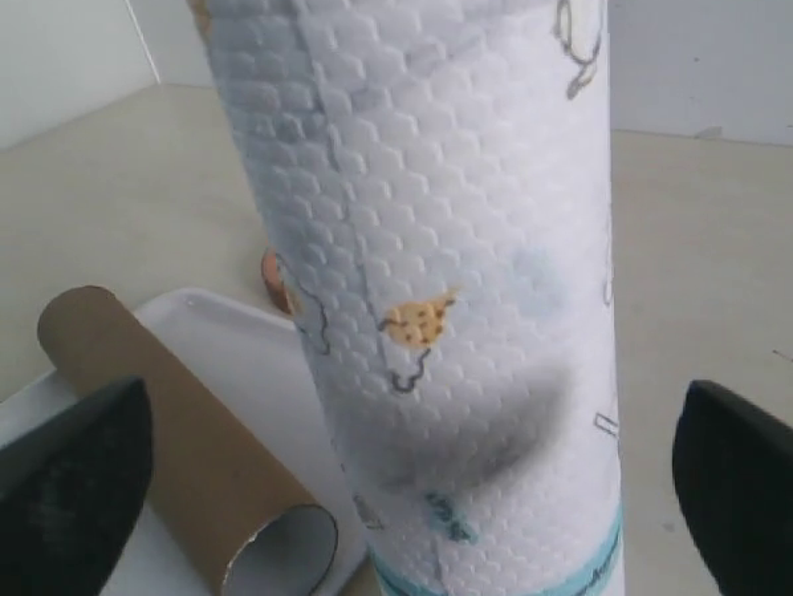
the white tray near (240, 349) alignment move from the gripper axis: 11 cm left; 13 cm down
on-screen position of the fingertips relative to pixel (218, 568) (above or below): above
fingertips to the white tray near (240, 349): 32 cm
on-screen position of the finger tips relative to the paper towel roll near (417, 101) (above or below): below
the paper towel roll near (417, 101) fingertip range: 6 cm
